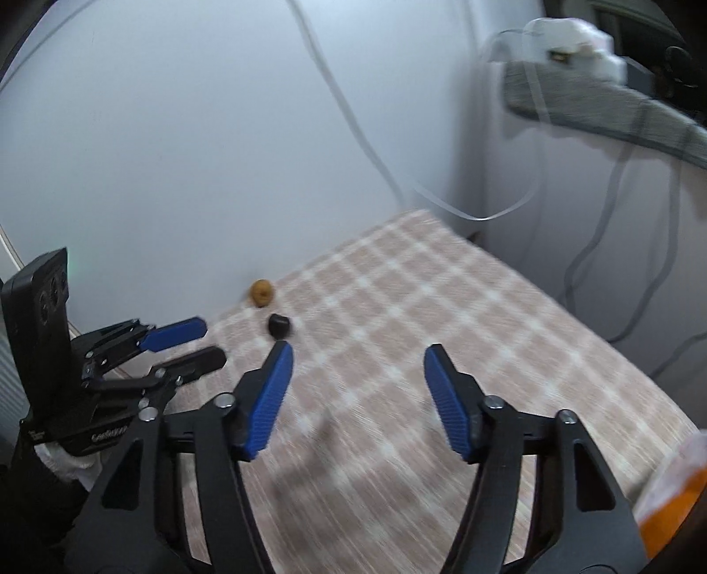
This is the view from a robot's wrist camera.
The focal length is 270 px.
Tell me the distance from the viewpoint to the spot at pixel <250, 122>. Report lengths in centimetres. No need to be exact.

20 centimetres, roughly.

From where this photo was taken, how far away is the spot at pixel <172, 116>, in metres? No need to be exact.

I'd estimate 0.16 metres.

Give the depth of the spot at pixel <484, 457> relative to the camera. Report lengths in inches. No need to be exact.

2 inches from the camera.

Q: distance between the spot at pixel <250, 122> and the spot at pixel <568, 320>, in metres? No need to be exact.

That's roughly 0.33 metres.

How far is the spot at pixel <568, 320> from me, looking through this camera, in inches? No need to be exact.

Its depth is about 7 inches.

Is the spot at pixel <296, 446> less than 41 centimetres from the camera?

Yes.

